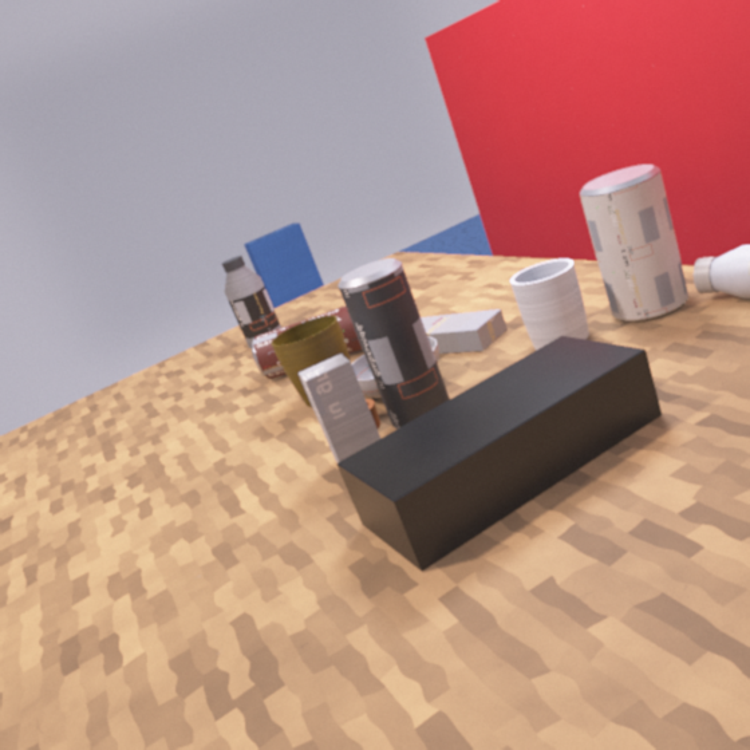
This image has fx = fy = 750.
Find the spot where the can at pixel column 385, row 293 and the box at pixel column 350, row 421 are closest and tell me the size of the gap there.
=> 18 mm.
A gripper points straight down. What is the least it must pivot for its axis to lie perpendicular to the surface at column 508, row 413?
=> 0 degrees.
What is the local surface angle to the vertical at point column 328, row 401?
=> 0 degrees.
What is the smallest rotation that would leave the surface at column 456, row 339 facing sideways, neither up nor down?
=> 1 degree.
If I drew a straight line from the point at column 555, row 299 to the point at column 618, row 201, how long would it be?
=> 93 mm.
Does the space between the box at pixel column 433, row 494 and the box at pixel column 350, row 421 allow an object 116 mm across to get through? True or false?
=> False.
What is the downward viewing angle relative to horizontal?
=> 19 degrees.
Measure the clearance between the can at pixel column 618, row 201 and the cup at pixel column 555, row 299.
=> 22 mm.
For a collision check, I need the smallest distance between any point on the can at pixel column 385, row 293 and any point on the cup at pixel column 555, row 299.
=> 98 mm.
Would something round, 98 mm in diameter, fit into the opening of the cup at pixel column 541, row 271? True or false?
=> False.
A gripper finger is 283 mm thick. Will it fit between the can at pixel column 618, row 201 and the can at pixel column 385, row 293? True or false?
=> False.
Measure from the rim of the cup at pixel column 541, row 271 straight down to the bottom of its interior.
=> 61 mm.
